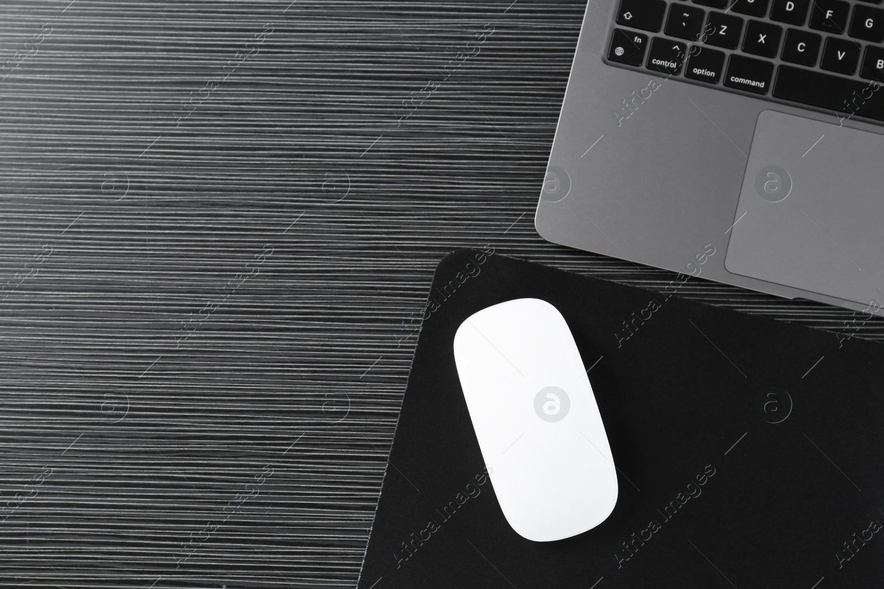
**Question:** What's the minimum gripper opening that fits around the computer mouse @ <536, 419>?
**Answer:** Edge to edge, the computer mouse @ <536, 419> spans 5.7 cm.

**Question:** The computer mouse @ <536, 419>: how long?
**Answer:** The true length of the computer mouse @ <536, 419>, not its pixel size, is 11.3 cm.

